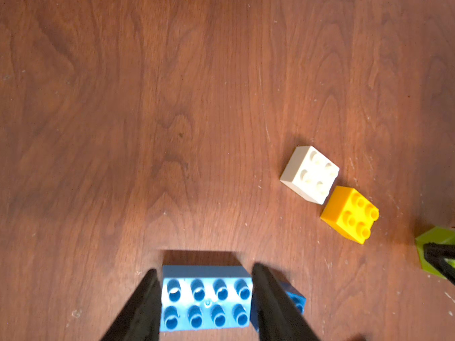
lateral/vertical alignment correction for the long light-blue brick near (205,298)
Report lengths in centimeters.
=> 0.4 to the left; 6.5 down
By how much should the gripper move forward to bring its tips level with the long light-blue brick near (205,298) in centimeters? Number only.
=> 2.6
